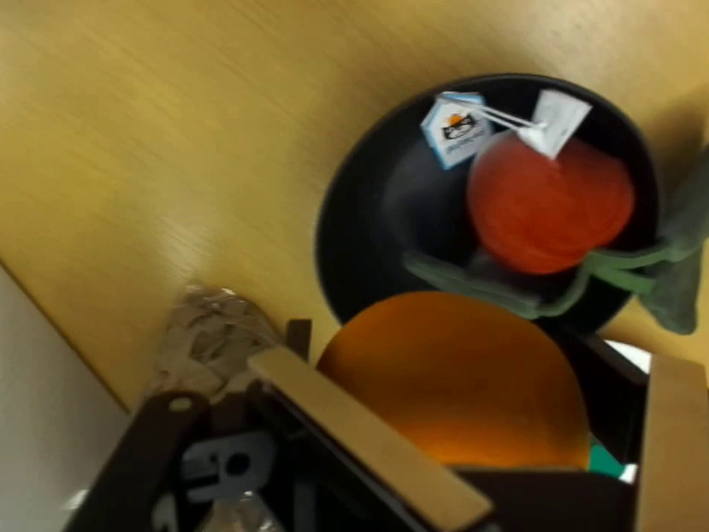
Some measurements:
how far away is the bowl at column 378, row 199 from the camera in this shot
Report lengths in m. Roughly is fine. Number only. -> 0.32
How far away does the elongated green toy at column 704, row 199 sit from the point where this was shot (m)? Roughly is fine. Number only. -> 0.27
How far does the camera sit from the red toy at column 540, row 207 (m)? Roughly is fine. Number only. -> 0.26
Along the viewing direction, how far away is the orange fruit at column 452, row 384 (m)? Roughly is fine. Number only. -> 0.12
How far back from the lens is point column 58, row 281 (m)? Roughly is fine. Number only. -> 0.36
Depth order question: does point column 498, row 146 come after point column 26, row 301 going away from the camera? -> No
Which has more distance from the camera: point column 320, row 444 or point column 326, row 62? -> point column 326, row 62
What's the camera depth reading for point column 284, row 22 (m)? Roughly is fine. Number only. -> 0.28
